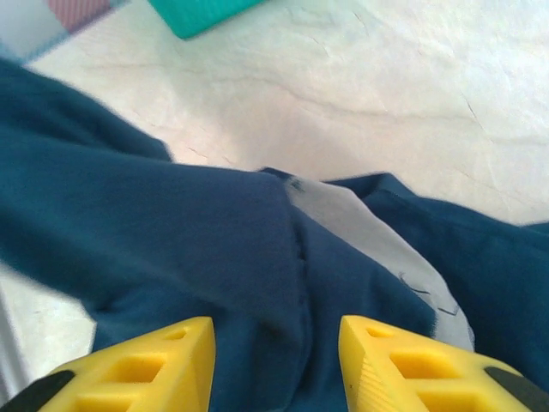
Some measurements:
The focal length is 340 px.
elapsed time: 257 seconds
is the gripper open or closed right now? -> it's open
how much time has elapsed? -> 257 seconds
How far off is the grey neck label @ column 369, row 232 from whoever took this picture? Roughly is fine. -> Maybe 22 cm.
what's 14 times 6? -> 84
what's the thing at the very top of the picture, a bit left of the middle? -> it's part of a smooth green object, mostly cut off by the edge of the photo.
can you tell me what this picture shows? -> a yellow two-fingered gripper is over some dark blue fabric with a pale grey patch, lying on a light marbled surface with a bit of something green and some checked cloth at the top.
